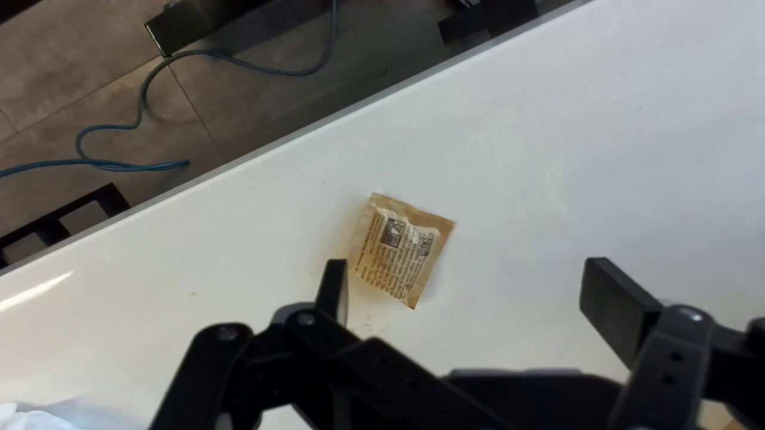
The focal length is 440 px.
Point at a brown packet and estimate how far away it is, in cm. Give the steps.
Position in the image: (402, 233)
Edges: (376, 287), (413, 207)
Span in pixels = √((413 - 376)² + (287 - 207)²) = 88 px
True span ≈ 4.9 cm
Distance = focal length · true span / span in pixels = 440 · 4.9 / 88 = 24.5 cm
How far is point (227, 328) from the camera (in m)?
0.11
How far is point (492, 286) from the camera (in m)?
0.26
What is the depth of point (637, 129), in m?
0.21
